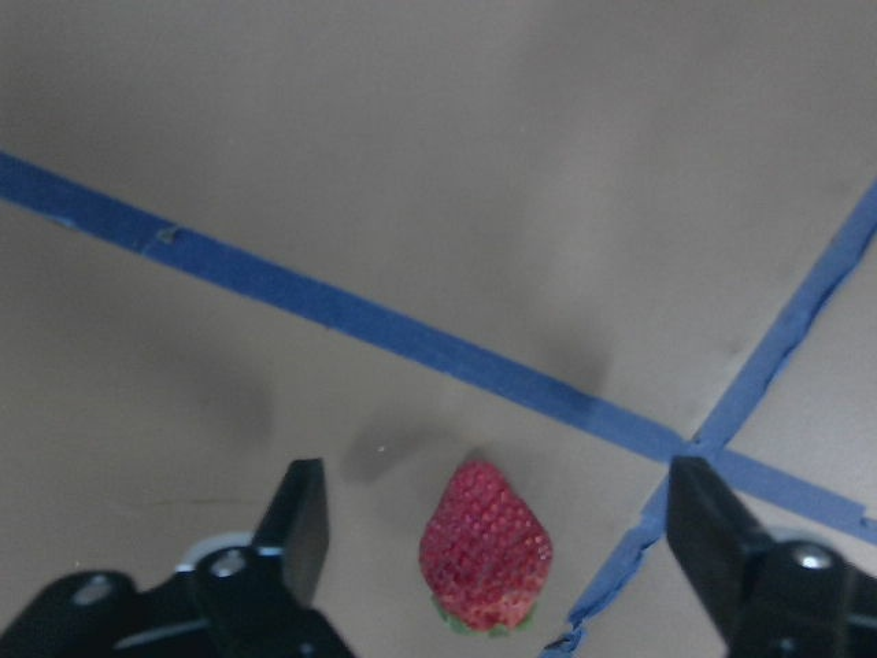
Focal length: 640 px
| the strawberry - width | 3 centimeters. |
